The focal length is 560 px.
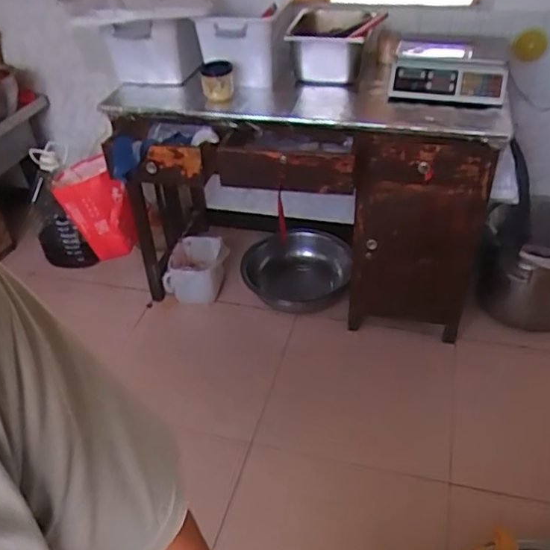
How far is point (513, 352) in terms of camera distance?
6.219ft

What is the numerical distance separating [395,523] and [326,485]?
21.4 cm

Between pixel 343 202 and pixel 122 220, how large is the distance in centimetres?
81.9

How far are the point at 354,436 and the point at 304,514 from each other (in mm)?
296

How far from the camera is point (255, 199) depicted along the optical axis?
7.738ft

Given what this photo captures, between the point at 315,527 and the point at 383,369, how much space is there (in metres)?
0.585

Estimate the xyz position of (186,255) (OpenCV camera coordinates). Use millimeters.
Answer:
(-353, -77, 2226)

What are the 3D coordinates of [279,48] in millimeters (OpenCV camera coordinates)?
(15, -774, 1907)

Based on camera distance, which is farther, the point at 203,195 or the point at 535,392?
the point at 203,195

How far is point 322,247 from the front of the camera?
2203 mm

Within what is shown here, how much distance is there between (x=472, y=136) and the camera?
1.508 metres

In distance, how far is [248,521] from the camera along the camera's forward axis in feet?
5.108

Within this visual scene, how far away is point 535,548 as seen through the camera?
126.3 cm

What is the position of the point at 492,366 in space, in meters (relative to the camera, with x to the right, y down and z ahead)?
(0.736, 0.310, 1.864)

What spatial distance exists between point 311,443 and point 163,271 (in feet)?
2.794

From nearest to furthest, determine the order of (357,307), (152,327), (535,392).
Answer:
1. (535,392)
2. (357,307)
3. (152,327)

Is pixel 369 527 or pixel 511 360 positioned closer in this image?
pixel 369 527

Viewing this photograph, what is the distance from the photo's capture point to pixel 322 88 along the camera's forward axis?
1826 mm

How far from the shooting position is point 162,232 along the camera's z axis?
7.494 feet

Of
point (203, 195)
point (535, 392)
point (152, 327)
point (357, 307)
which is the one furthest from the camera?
point (203, 195)

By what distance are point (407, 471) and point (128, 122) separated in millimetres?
1381

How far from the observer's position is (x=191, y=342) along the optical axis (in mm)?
2095

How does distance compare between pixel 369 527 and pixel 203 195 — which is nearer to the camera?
pixel 369 527
